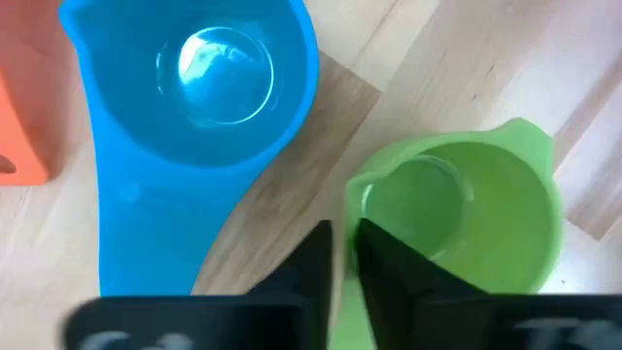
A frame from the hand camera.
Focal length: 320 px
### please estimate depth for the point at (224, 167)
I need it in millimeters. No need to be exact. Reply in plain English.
Its depth is about 96 millimetres.

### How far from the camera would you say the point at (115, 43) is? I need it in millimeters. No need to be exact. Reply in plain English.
Around 92 millimetres.

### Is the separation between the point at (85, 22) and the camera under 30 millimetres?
No.

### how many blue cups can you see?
just one

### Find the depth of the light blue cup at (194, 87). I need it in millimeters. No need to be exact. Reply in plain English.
Roughly 118 millimetres.

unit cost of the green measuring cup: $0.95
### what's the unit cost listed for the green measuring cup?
it's listed at $0.95.

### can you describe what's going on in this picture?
a blue scoop-like cup and a green one sit on a pale wood-look surface, with part of an orange object at the left edge. a black gripper comes in from the bottom, with its fingertips around the green cup's handle area.

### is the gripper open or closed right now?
it's slightly open, with a narrow gap between its fingertips.

